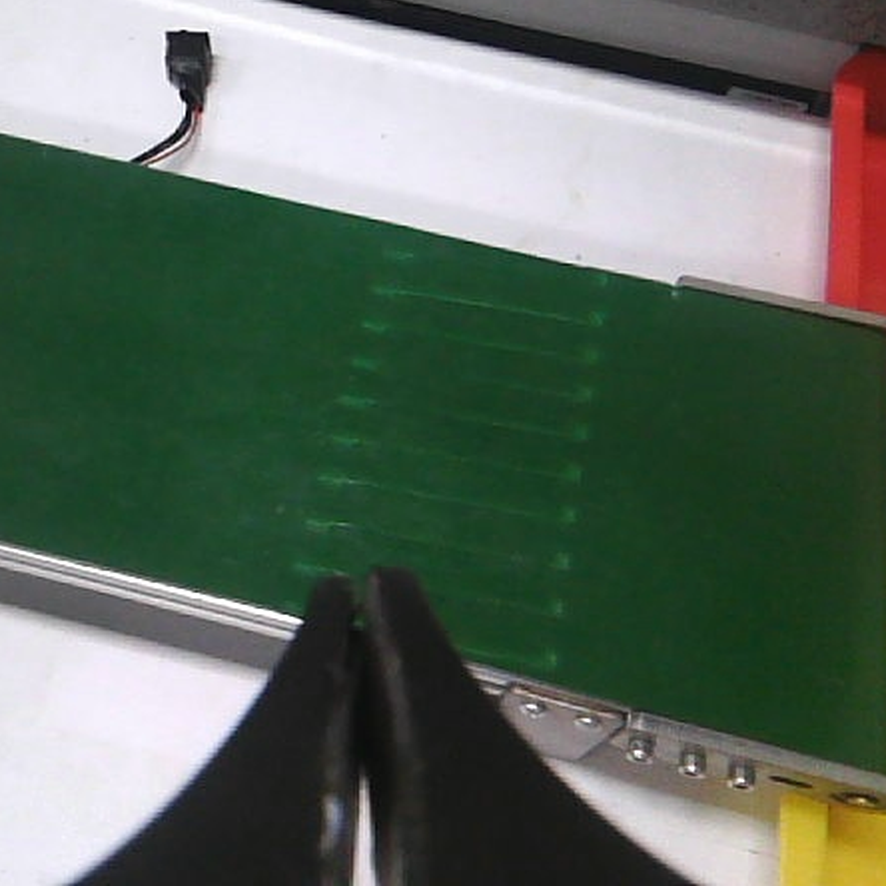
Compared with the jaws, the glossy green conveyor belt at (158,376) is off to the left.
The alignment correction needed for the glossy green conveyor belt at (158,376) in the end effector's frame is 7.0 cm to the left and 3.9 cm down.
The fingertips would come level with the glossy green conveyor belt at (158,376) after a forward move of 20.3 cm.
